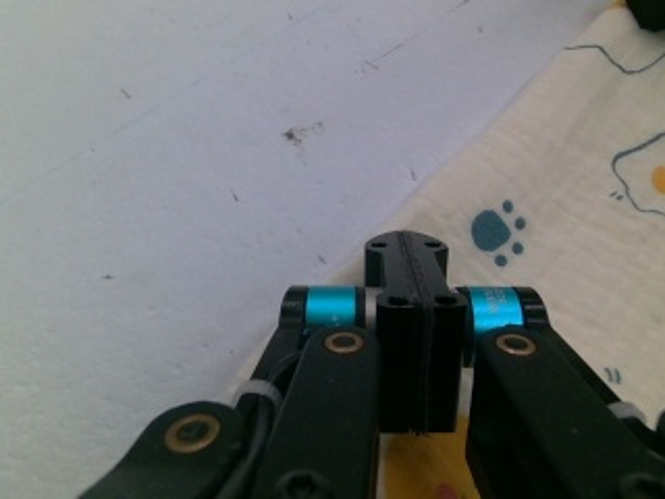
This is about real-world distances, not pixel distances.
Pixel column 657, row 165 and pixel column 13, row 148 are 0.196 meters apart.
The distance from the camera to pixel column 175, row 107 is 0.147 meters.
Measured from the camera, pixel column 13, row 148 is 0.140 meters away.
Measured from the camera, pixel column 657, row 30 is 0.154 meters away.
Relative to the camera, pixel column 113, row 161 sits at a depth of 0.137 meters.
